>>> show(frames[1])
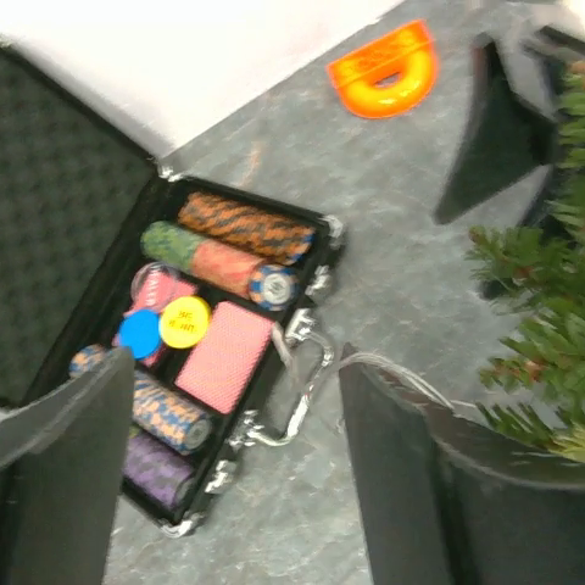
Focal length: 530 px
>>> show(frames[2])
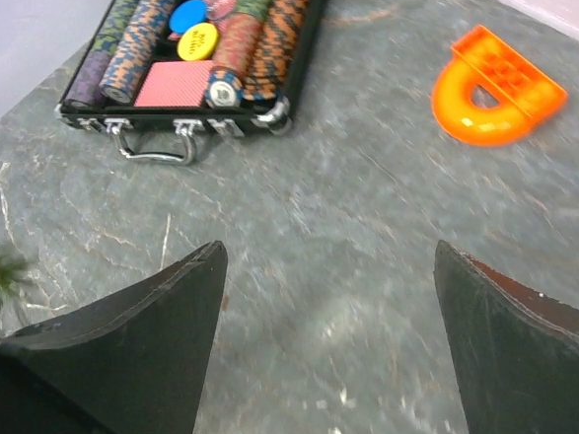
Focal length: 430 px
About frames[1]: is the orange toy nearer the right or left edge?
right
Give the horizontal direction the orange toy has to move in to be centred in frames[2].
left
